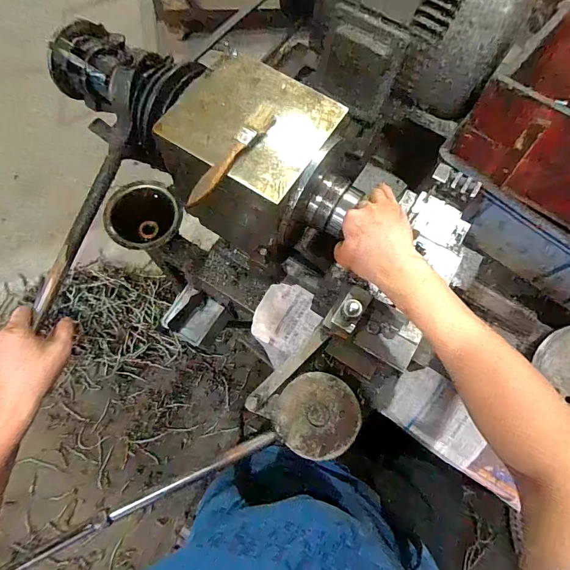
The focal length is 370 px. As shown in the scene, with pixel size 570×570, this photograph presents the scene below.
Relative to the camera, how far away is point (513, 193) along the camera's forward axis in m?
0.581

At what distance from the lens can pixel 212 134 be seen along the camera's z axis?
16.25 inches

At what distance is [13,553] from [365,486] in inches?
47.11

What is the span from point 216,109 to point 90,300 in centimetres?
104.1

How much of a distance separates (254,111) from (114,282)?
105.4 centimetres

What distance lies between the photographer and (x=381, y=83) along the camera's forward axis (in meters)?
0.565

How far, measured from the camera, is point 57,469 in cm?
118.9

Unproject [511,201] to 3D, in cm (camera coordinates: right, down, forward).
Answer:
(36.7, -13.6, 59.2)

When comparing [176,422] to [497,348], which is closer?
[497,348]

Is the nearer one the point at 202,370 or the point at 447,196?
the point at 447,196

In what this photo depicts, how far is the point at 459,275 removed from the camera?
1.758 ft

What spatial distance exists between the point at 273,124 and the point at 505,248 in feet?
1.605

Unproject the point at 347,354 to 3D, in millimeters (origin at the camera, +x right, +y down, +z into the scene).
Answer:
(82, 90, 477)

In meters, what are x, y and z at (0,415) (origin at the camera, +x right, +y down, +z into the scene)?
(-0.292, 0.134, 0.375)

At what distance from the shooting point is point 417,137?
107.6 cm

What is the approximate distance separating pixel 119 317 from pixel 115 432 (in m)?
0.393

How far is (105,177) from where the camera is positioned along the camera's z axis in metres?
0.482

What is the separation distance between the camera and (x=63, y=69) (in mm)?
497

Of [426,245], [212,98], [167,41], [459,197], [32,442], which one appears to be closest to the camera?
[212,98]

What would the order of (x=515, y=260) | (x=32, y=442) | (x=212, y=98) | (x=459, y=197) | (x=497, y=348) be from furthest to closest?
1. (x=32, y=442)
2. (x=515, y=260)
3. (x=459, y=197)
4. (x=212, y=98)
5. (x=497, y=348)

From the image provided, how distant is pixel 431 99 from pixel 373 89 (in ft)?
0.333

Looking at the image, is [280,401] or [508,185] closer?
[280,401]

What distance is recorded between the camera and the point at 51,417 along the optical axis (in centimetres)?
121.5
